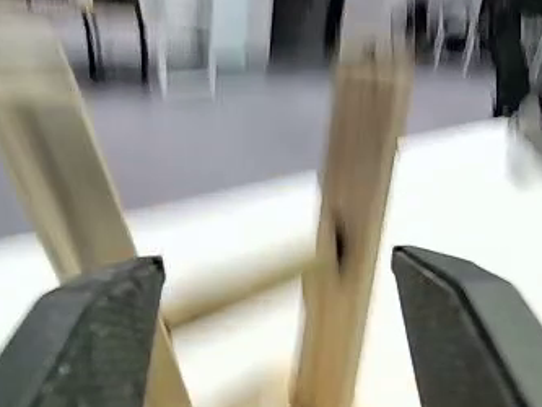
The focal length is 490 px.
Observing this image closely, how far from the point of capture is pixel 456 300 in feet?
0.237

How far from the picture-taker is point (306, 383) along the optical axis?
282mm

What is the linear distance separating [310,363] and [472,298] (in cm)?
22.1

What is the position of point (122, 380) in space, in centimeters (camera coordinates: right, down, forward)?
(-2.4, 2.8, 7.5)

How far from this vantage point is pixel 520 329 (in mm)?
66

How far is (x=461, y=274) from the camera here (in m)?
0.077

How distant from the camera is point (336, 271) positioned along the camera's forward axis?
0.825 ft

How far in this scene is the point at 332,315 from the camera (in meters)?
0.261

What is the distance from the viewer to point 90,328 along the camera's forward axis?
6.6 centimetres

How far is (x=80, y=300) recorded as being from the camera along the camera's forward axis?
0.229ft

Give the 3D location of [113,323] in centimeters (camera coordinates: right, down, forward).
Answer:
(-2.4, 1.8, 7.3)

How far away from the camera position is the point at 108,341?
71 mm

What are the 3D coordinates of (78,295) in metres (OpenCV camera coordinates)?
(-0.029, 0.014, 0.071)
